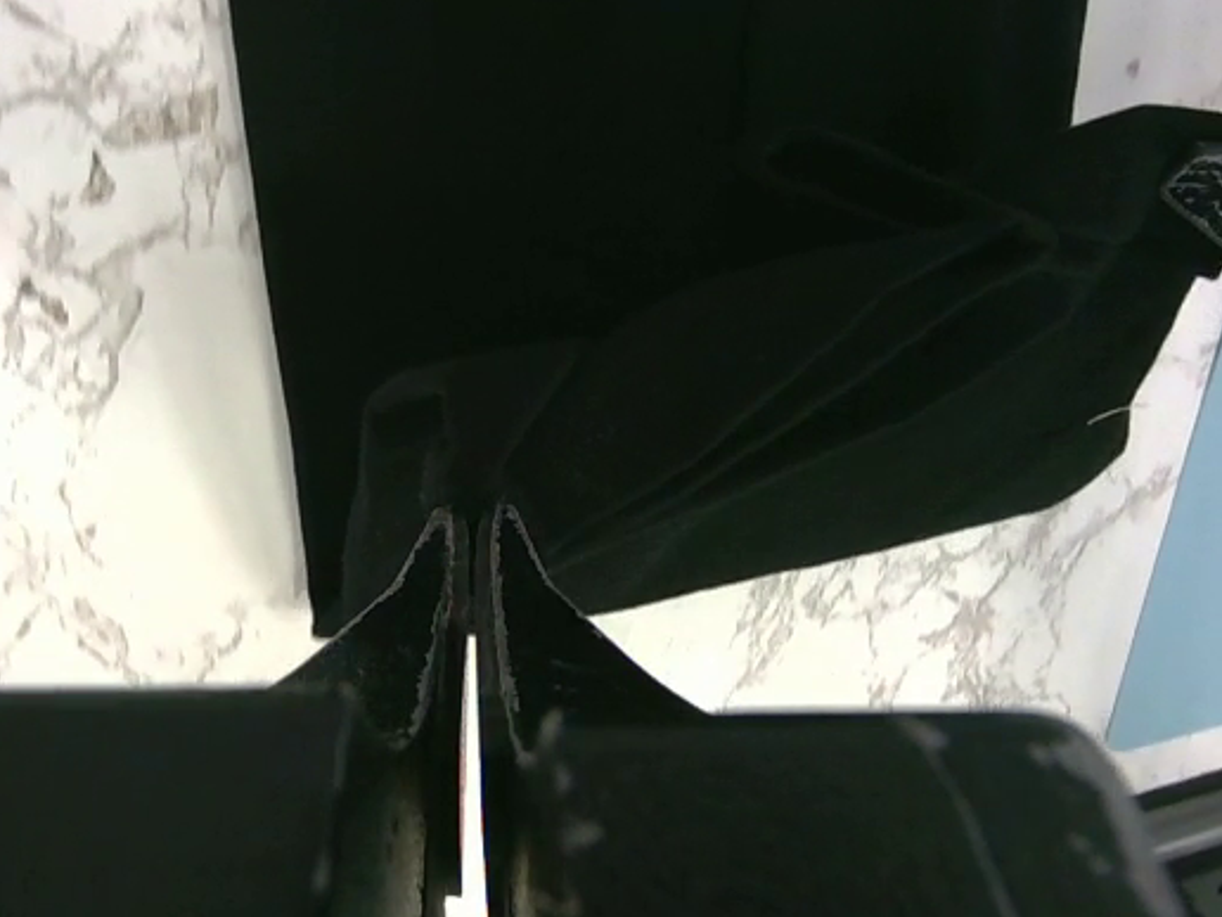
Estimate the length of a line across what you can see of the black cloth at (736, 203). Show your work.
Actual size: about 20.9 cm
Edge pixels: (262, 237), (1169, 172)
Size in pixels = sqrt((1169 - 262)^2 + (237 - 172)^2) = 909 px
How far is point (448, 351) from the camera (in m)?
0.245
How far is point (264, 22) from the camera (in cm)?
20.7
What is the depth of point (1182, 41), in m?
0.288
